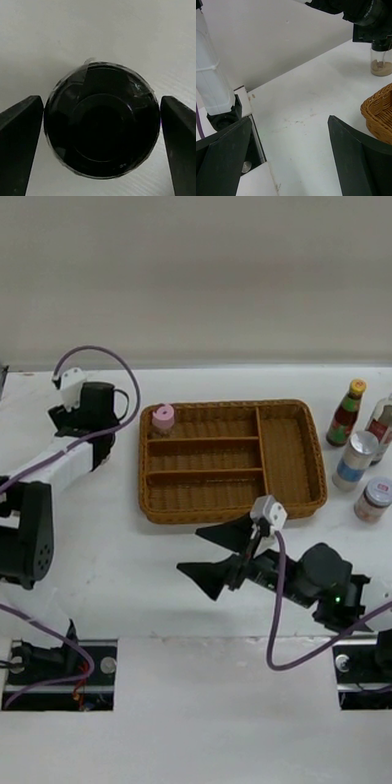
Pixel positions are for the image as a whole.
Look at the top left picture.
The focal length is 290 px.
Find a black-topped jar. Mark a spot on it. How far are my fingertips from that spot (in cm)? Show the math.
Where the fingertips would meet: pixel (100, 103), depth ≈ 14.9 cm
Black-topped jar: pixel (102, 129), depth ≈ 13.6 cm
Forward = object depth - fingertip depth = 13.6 - 14.9 = -1.3 cm
Right of the fingertips ≈ 0.2 cm
Down from the fingertips ≈ 1.1 cm
Total distance = √(forward² + right² + down²) = √((-1.3)² + 0.2² + 1.1²) = 1.7 cm
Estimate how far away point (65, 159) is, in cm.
13.9
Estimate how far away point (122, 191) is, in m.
0.237
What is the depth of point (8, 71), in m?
0.245
